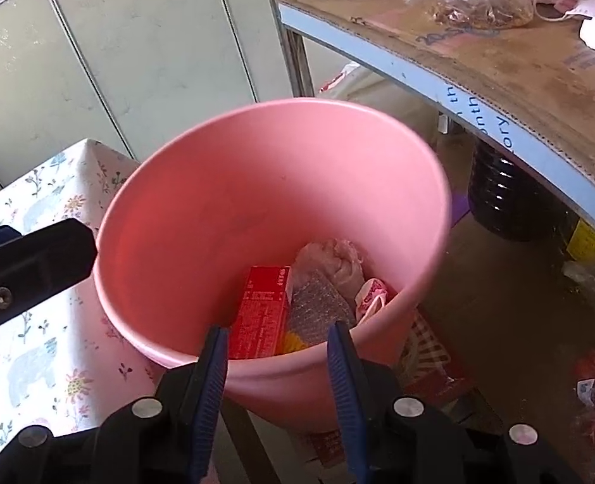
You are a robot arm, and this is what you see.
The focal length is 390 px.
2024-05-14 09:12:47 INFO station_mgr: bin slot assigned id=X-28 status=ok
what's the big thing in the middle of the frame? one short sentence It's a pink plastic bucket or bin.
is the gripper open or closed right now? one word Open
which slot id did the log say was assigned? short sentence The assigned slot id is X-28.
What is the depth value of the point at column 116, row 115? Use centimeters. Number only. 94.5
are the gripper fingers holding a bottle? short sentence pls No, there's no bottle between the fingers.
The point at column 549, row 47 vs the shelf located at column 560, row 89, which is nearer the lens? shelf located at column 560, row 89
